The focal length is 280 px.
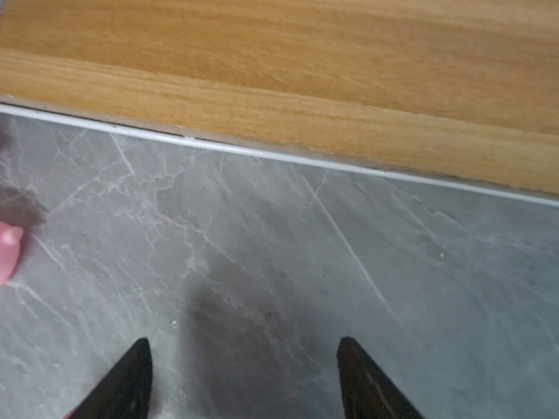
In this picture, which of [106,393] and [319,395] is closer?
[106,393]

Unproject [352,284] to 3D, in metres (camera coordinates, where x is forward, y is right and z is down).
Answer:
(0.125, 0.029, 0.029)

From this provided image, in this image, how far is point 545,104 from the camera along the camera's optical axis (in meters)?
0.125

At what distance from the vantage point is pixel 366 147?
0.119 meters

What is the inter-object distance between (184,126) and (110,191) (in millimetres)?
46

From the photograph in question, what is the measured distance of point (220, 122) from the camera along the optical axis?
116mm

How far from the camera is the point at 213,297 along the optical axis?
0.394 feet

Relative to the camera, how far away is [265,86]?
119mm

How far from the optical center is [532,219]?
0.133m

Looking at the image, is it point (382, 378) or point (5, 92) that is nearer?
point (382, 378)

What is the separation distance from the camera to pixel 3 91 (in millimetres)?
112

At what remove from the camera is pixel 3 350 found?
0.365ft

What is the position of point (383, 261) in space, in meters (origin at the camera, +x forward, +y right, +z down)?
(0.127, 0.043, 0.020)

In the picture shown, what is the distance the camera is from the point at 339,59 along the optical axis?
0.123 m

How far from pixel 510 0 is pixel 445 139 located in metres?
0.068

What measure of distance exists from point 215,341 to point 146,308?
0.033m

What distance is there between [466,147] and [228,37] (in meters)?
0.108

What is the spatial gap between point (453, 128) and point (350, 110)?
0.135ft

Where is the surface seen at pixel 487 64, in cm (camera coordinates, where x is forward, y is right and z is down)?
(12.6, 8.6, -5.7)

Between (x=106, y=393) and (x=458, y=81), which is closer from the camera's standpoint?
(x=106, y=393)

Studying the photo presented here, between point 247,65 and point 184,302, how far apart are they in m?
0.100
